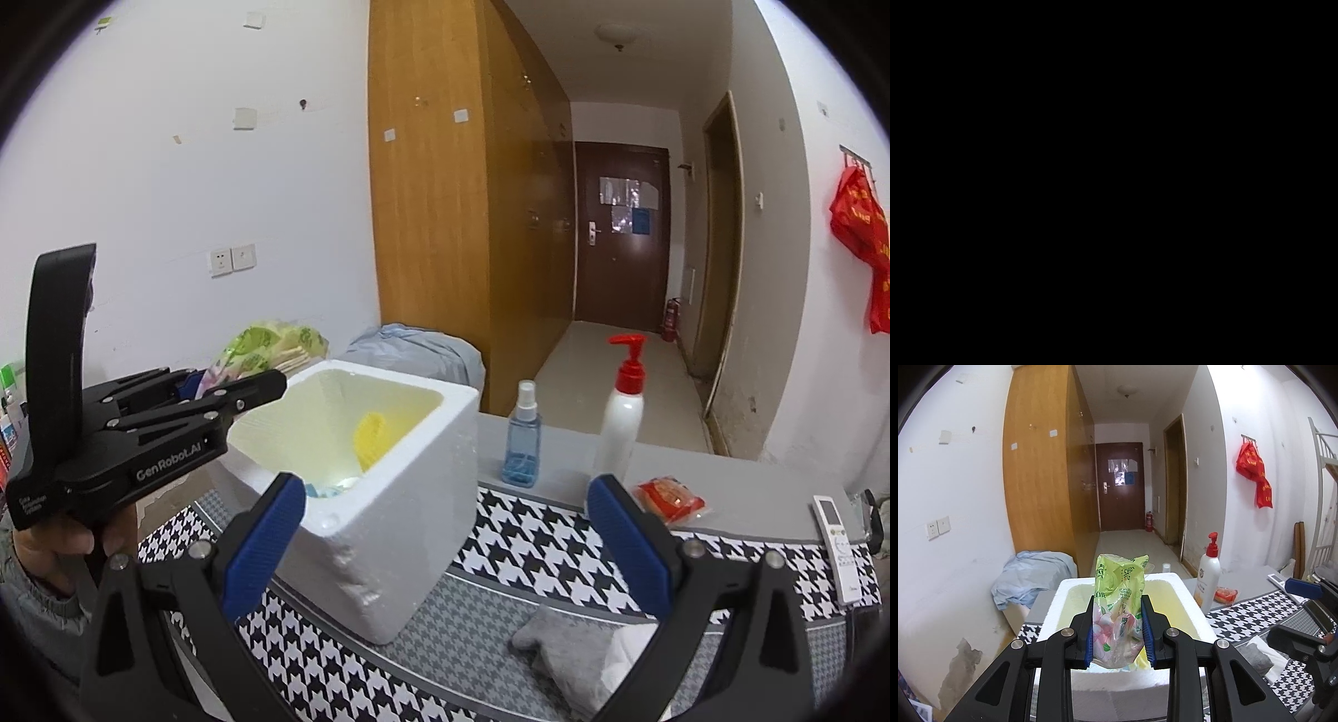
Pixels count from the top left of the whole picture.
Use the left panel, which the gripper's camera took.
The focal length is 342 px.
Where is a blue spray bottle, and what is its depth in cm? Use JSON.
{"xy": [521, 440], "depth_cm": 36.7}
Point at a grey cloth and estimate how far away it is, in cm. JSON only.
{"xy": [563, 644], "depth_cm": 17.2}
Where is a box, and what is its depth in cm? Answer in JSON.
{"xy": [389, 528], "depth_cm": 18.5}
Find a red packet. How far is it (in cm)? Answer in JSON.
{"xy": [670, 497], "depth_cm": 30.6}
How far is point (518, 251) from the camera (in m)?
1.642
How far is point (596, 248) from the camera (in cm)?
319.7
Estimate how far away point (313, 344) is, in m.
0.207
